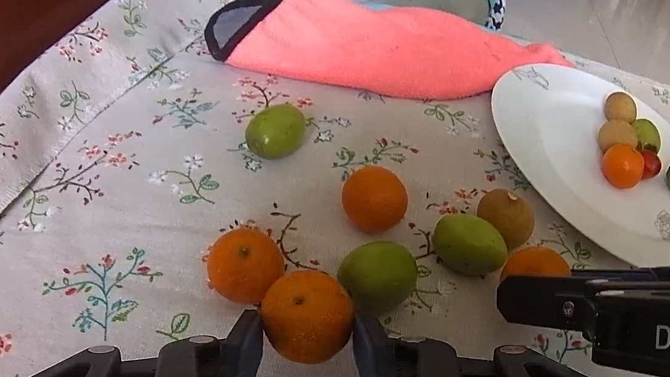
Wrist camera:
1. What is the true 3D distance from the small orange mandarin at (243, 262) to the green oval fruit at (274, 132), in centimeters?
It comes to 8.5 cm.
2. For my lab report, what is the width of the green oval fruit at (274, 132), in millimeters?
Somewhere near 34 mm.
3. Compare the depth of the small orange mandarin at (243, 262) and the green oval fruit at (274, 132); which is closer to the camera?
The small orange mandarin, I think.
